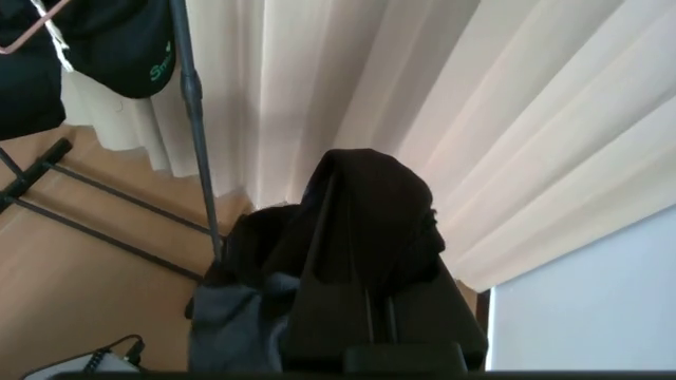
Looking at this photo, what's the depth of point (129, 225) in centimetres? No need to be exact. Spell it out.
one hundred twenty-five centimetres
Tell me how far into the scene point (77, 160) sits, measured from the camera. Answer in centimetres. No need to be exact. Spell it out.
one hundred thirty-four centimetres
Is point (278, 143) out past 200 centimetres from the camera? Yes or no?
no
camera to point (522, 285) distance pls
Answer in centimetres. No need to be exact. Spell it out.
one hundred eighteen centimetres
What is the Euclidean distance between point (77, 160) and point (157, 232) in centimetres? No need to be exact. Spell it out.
forty-six centimetres
